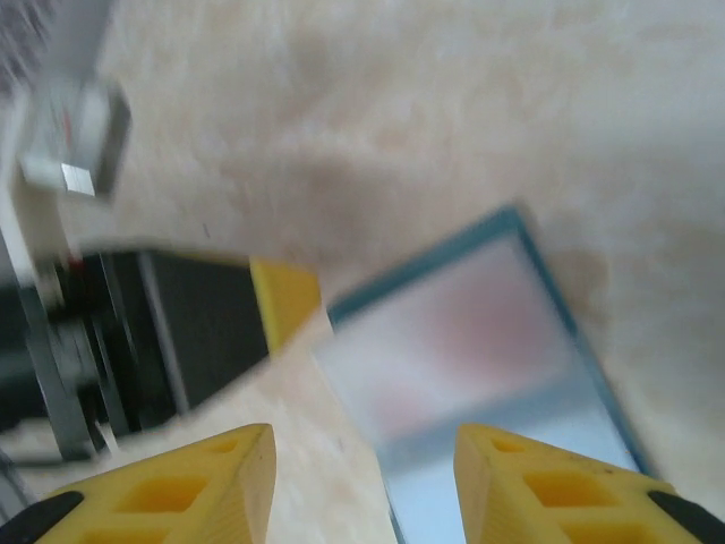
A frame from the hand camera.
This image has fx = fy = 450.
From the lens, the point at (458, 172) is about 211 millimeters away.
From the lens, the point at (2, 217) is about 149 millimeters away.
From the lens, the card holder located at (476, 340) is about 192 millimeters away.
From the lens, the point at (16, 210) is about 150 millimeters away.
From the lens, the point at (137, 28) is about 444 millimeters away.
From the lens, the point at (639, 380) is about 156 millimeters away.
